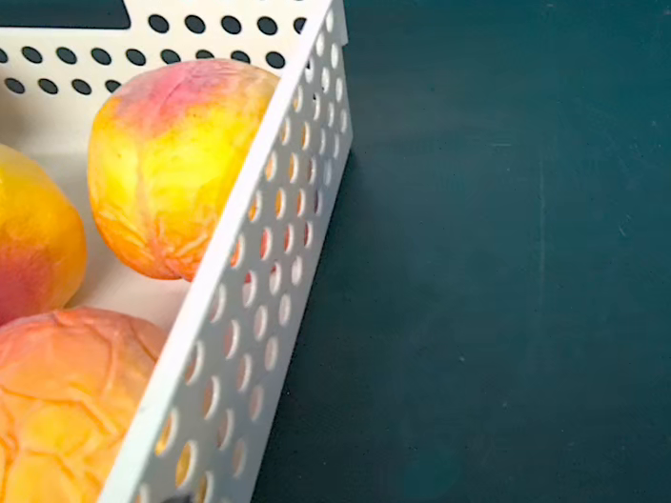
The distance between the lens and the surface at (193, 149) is 225 millimetres.
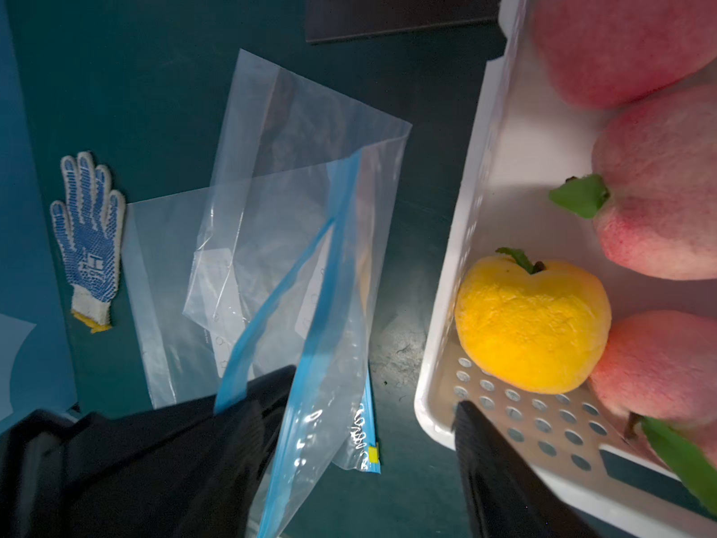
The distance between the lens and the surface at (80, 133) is 374 millimetres.
